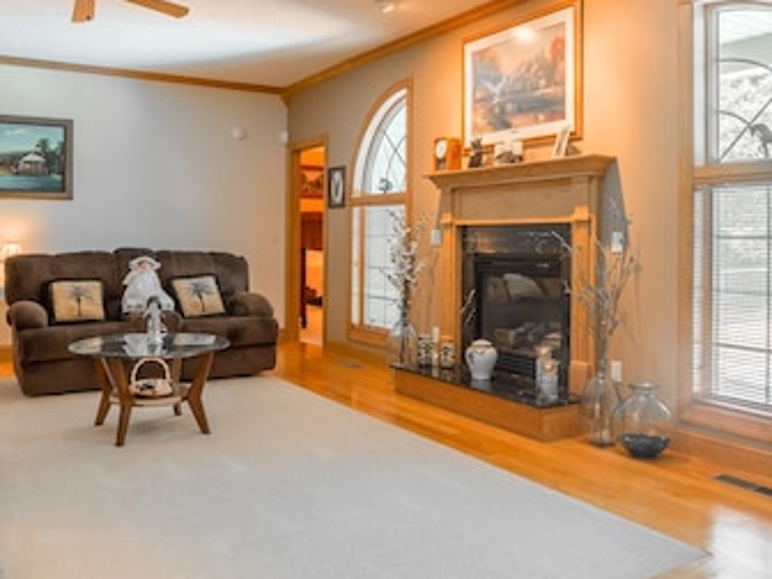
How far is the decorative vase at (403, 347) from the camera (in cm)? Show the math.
Edge pixels: (403, 322), (403, 367)
Physical span ≈ 35.4 cm
Span in pixels = 367 − 322 = 45 px
Focal length ≈ 730 px
Distance from the camera = focal length × physical span ÷ span in pixels = 730 × 35.4 ÷ 45 = 574.3 cm
